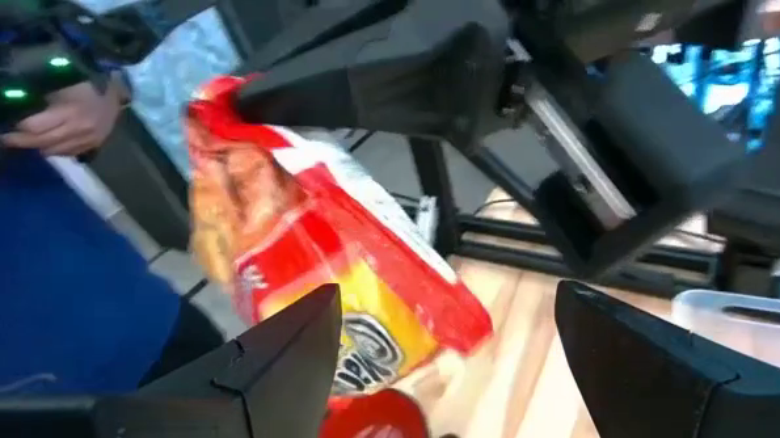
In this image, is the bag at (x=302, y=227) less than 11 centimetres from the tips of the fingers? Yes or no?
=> Yes.
